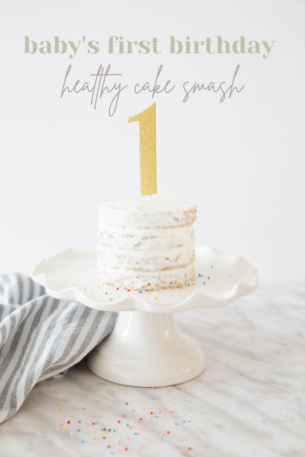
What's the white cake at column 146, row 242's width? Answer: 105 millimeters
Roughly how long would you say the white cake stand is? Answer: 245 millimeters
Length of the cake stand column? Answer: 125 millimeters
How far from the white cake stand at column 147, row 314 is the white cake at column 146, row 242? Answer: 97 millimeters
